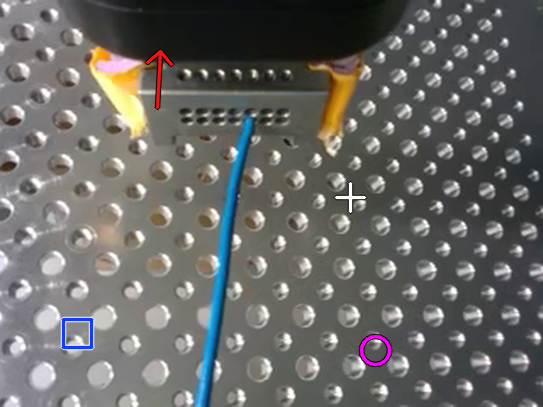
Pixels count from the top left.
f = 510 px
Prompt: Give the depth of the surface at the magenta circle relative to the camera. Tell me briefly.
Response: About 21.9 centimetres from the camera.

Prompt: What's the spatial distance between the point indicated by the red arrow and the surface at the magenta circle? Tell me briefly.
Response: roughly 17.0 centimetres

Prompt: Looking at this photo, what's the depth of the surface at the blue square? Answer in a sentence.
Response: I'd say 18.7 centimetres.

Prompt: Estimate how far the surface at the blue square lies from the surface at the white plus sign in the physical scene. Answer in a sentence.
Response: It's about 12.9 centimetres.

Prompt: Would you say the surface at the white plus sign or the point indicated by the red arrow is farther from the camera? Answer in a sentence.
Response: It would be the surface at the white plus sign.

